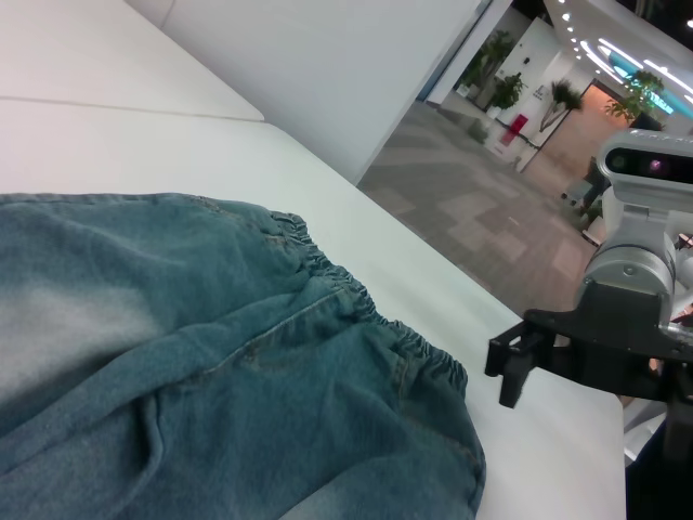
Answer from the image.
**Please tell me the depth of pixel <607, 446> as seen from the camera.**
Around 25.2 inches.

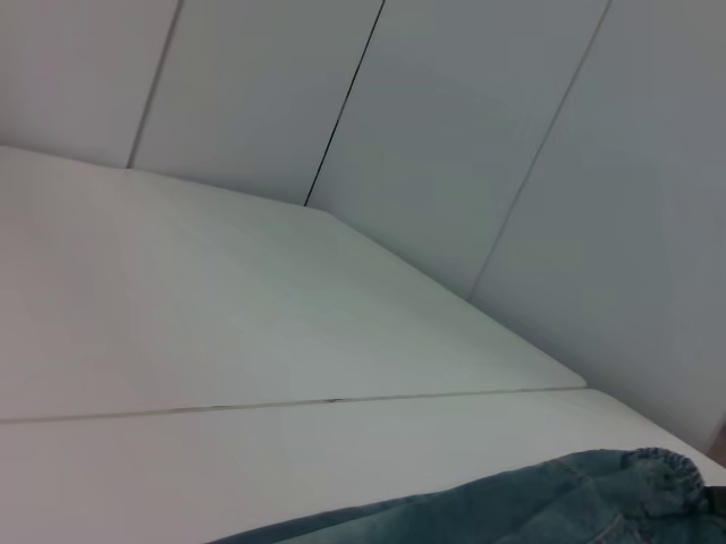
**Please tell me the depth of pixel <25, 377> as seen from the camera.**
Around 16.4 inches.

